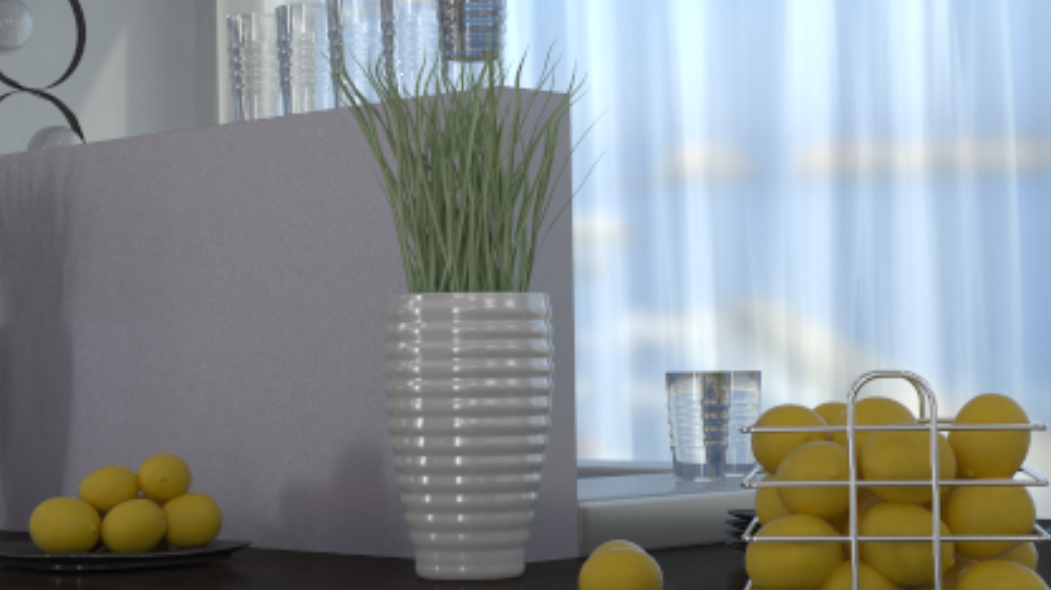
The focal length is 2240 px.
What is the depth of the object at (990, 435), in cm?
144.8
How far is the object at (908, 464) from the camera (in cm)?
141.6
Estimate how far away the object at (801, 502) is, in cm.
148.9
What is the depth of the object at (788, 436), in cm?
151.2
